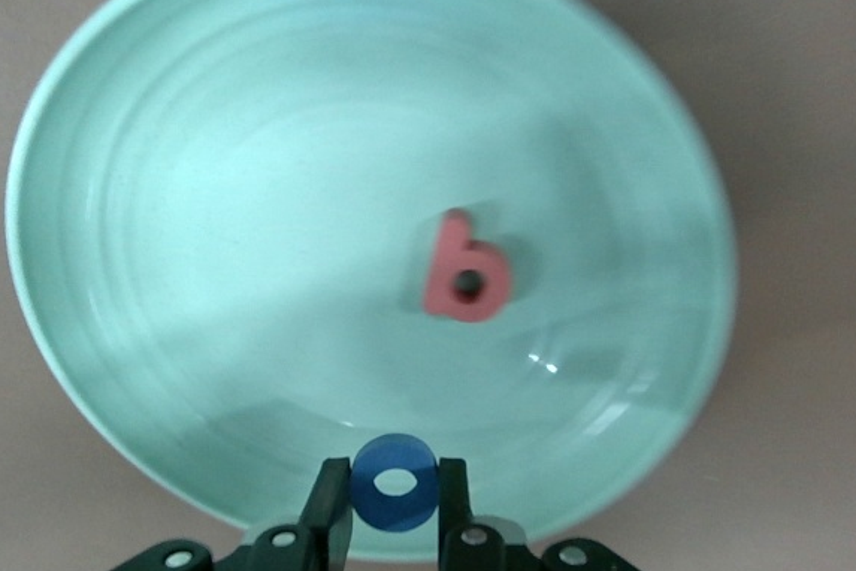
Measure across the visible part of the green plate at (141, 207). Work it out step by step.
True span ≈ 18.7 cm
Opposite edges: (5, 221), (732, 241)
Span in pixels = sqrt((732 - 5)^2 + (241 - 221)^2) = 727 px
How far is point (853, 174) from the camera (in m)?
0.159
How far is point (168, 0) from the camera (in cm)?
13.0
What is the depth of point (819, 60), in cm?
14.7
